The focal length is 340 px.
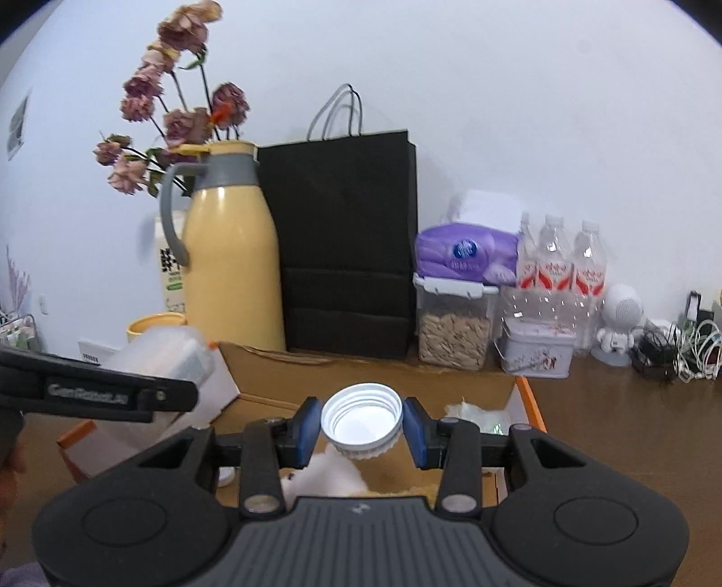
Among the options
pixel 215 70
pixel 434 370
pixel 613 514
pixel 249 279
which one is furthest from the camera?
pixel 215 70

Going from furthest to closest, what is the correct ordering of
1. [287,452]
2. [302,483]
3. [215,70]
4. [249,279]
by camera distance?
[215,70] > [249,279] > [302,483] > [287,452]

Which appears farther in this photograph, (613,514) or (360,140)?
(360,140)

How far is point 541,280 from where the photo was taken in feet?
1.531

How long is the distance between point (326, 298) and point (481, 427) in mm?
326

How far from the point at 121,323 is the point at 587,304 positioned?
3.805ft

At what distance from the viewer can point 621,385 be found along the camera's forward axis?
1.257 feet

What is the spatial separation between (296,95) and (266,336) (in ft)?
1.503

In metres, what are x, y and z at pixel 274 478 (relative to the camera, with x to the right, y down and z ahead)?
(-0.019, 0.033, 0.065)

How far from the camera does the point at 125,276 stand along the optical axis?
77.2 cm

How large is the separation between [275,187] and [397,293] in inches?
9.96

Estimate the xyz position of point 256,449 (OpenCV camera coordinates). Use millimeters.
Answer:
(-27, 31, 78)

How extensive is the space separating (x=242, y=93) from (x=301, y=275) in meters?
0.299

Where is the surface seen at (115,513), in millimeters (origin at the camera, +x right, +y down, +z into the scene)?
(-46, 35, 42)

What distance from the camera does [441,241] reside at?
414mm

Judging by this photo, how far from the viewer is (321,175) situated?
45.5cm

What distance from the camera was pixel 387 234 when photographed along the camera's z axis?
44.6cm

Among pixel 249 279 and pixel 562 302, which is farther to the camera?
pixel 562 302

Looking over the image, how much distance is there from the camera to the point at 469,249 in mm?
395

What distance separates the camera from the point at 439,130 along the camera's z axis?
0.480m

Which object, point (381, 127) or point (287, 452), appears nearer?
point (287, 452)

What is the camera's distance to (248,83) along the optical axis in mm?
528

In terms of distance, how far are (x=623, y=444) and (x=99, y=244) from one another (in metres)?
1.259
